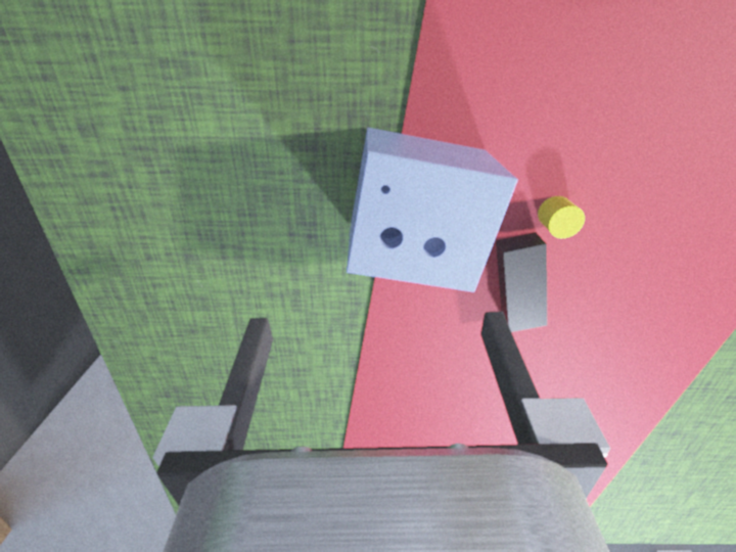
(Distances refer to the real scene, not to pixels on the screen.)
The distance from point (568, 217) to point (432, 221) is 8.9 cm.
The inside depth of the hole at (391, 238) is 1.1 cm.
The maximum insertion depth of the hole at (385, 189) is 0.4 cm.
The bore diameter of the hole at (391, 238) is 1.1 cm.
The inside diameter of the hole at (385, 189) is 0.4 cm.
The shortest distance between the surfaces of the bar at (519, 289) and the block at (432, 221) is 2.4 cm.
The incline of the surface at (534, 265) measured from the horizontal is 0°.
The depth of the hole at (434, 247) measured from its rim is 0.5 cm.
